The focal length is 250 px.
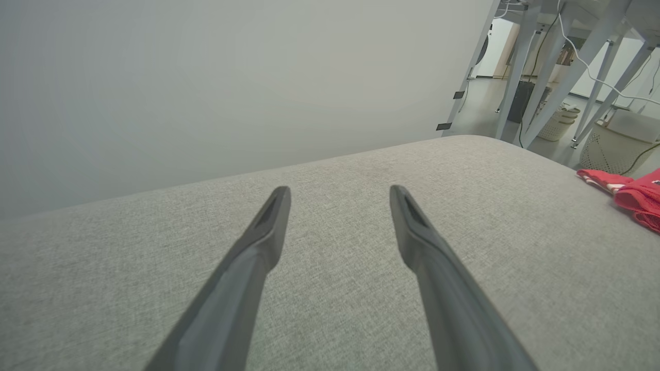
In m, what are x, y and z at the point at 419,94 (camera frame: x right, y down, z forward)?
(0.231, -0.206, 0.628)

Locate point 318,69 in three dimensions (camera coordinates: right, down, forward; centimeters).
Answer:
(-1.8, -19.6, 45.8)

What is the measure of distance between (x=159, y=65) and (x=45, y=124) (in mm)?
163

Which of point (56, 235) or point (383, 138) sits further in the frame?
point (383, 138)

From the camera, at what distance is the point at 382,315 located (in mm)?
136

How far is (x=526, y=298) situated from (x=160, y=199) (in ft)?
0.912

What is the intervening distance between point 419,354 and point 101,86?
1.461 feet

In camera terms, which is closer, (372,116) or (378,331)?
(378,331)

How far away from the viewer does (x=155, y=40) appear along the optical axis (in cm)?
32.2

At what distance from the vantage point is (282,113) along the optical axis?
18.40 inches

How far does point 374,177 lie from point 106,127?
0.375 m

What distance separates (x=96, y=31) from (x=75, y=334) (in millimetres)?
347

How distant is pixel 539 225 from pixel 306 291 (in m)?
0.234

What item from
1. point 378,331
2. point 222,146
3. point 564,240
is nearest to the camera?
point 378,331

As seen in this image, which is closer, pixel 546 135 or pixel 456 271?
pixel 456 271

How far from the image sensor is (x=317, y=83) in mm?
471

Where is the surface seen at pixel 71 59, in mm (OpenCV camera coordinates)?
(-312, -143, 290)

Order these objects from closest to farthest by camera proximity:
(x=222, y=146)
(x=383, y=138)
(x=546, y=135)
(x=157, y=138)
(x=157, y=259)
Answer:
1. (x=157, y=259)
2. (x=157, y=138)
3. (x=222, y=146)
4. (x=383, y=138)
5. (x=546, y=135)

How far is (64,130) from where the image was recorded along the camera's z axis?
1.055 feet

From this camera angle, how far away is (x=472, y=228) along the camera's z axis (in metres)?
0.215

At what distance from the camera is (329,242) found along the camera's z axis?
177 millimetres

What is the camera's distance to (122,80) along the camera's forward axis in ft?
1.073

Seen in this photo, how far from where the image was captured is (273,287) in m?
0.142
